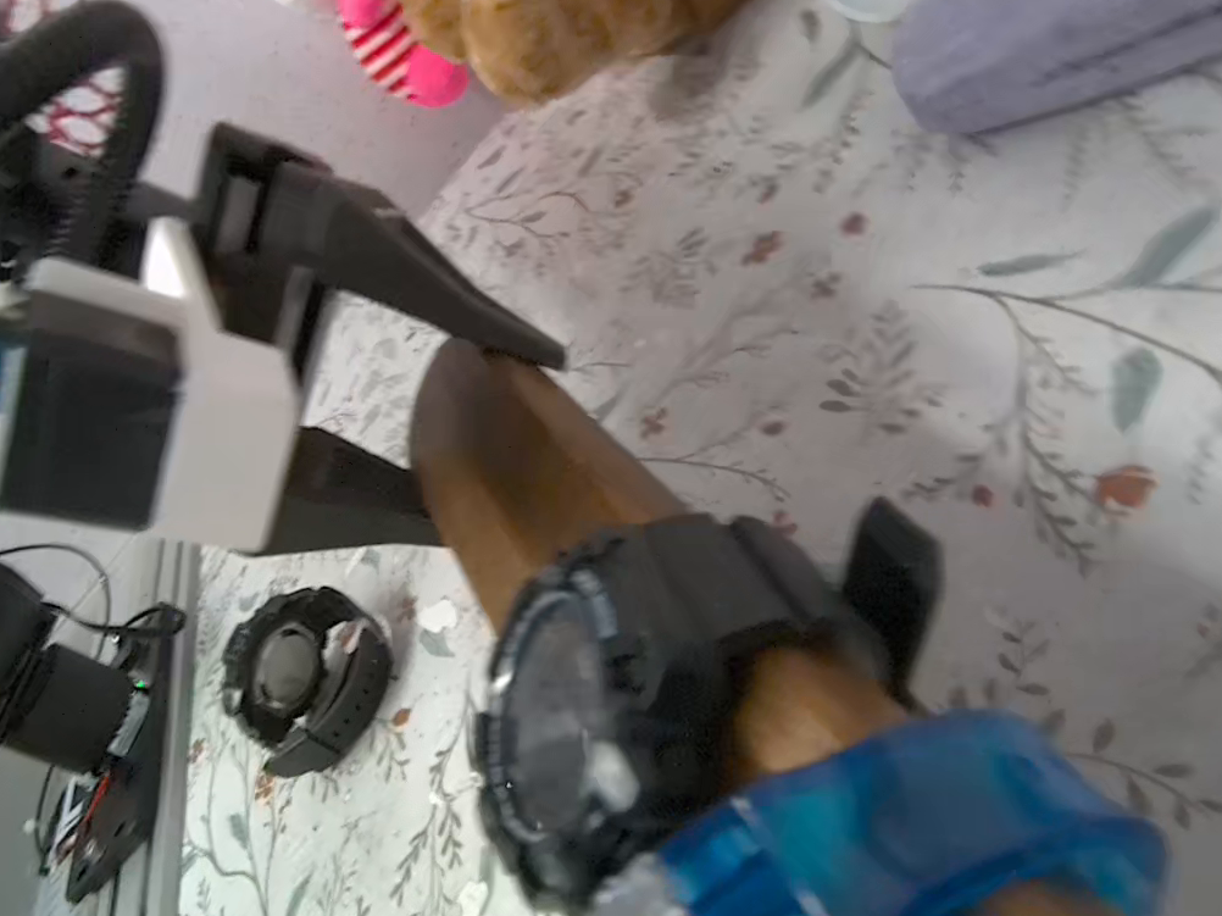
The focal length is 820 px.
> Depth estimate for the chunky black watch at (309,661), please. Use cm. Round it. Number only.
38
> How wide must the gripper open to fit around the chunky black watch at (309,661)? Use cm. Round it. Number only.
7
